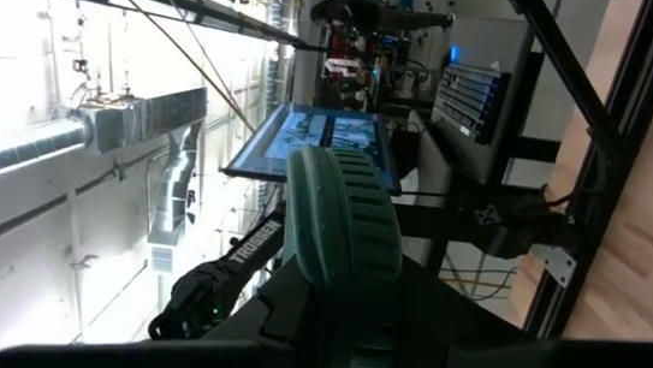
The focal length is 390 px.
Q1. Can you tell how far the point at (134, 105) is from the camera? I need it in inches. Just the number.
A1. 107

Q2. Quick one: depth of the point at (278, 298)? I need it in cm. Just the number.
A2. 7

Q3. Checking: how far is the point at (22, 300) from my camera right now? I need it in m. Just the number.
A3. 2.42

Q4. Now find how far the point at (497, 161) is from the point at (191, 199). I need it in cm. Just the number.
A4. 385

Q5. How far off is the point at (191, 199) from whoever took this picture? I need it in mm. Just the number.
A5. 4247

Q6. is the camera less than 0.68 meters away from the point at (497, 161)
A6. nope

